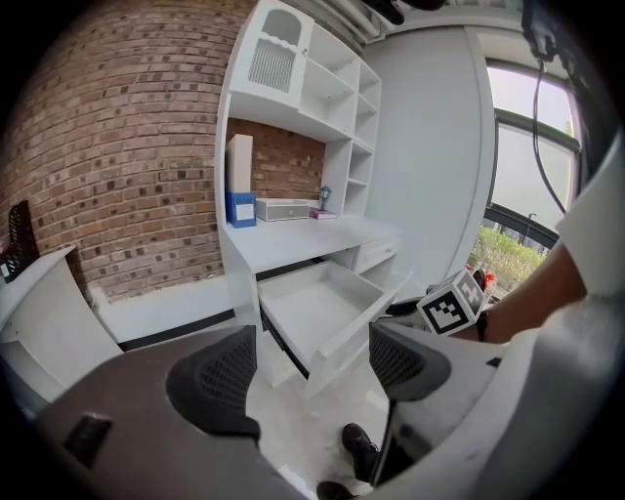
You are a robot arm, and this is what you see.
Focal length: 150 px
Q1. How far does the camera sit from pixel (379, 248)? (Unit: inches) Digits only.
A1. 26.3

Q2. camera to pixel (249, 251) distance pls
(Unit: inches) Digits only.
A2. 13.8

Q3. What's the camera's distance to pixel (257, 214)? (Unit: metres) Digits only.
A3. 0.694

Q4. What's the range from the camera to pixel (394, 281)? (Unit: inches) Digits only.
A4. 43.8

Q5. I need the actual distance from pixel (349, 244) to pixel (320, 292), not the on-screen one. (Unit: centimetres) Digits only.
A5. 20.8

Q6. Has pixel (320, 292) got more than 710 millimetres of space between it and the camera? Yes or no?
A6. No.

